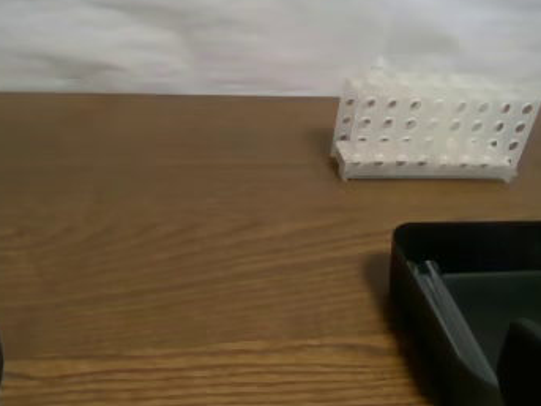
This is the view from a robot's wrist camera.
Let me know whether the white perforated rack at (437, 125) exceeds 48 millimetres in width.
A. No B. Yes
B.
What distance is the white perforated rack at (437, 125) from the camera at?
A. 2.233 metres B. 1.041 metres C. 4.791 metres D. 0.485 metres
D.
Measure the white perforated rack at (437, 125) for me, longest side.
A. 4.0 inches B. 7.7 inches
B.
